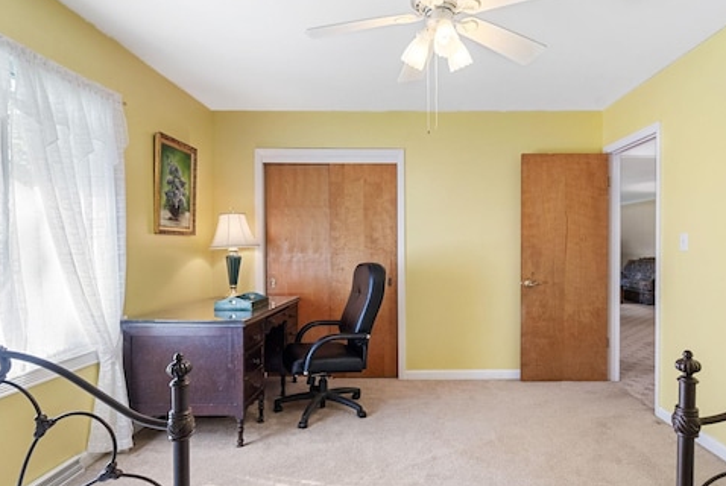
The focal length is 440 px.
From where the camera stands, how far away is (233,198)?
4.05 metres

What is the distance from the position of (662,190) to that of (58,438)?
3.82 meters

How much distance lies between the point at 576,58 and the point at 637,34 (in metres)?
0.39

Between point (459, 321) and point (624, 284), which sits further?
point (624, 284)

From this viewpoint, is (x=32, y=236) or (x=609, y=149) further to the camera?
(x=609, y=149)

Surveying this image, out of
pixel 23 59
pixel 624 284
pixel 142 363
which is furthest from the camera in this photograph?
pixel 624 284

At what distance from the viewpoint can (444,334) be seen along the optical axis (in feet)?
12.6

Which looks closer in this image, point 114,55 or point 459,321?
point 114,55

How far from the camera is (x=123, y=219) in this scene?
2669 mm

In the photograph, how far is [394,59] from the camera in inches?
112

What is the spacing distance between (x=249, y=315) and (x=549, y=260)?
246 cm

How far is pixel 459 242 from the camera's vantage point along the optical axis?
3841mm

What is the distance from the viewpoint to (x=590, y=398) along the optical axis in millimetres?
3166

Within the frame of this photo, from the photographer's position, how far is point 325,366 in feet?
9.55

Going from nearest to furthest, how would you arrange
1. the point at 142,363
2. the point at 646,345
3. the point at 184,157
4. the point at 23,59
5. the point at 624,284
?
the point at 23,59 → the point at 142,363 → the point at 184,157 → the point at 646,345 → the point at 624,284

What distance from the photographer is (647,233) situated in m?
8.68

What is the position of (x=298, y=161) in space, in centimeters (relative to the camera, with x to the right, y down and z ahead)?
(-55, -72, 401)

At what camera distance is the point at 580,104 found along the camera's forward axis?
3578 mm

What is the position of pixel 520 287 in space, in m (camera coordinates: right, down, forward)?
(1.40, 0.40, 3.75)

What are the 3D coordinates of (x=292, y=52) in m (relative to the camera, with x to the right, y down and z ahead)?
(-0.42, -1.17, 2.80)

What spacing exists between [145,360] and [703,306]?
10.8 ft

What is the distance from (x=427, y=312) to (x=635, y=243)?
7.25 metres

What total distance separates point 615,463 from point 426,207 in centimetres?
238
